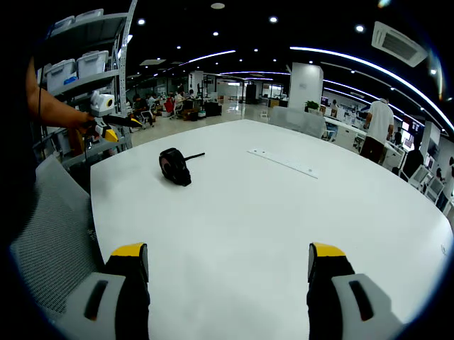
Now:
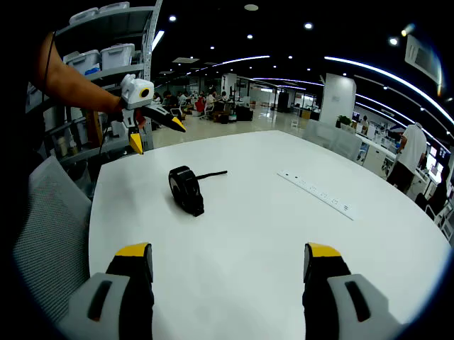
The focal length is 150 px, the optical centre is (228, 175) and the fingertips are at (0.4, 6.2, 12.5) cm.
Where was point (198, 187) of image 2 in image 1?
[184, 163]
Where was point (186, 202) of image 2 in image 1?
[176, 176]
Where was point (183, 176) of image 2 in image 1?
[172, 154]
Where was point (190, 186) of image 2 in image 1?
[179, 161]
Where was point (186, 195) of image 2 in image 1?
[176, 169]
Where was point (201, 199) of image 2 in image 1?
[188, 172]
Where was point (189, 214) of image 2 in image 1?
[180, 186]
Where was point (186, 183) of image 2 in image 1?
[175, 160]
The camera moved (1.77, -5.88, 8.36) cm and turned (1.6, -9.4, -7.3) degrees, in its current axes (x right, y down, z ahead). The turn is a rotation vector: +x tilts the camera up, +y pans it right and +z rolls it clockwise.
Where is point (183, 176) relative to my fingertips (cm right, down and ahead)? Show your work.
Match in image 1: (172, 154)
Lens distortion: too large to triangulate
Depth ≈ 29.2 cm
Right of the camera ≈ -9.2 cm
Down from the camera ≈ 0.2 cm
Offset = (right, down, depth) - fingertips = (-9.2, 0.2, 29.2) - (0.4, 6.2, 12.5) = (-9.6, -6.0, 16.7) cm
Between the fingers? no
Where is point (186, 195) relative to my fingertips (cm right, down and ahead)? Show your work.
Match in image 1: (176, 169)
Lens distortion: too large to triangulate
Depth ≈ 29.4 cm
Right of the camera ≈ -8.5 cm
Down from the camera ≈ 4.1 cm
Offset = (right, down, depth) - fingertips = (-8.5, 4.1, 29.4) - (0.4, 6.2, 12.5) = (-8.9, -2.1, 16.9) cm
Between the fingers? no
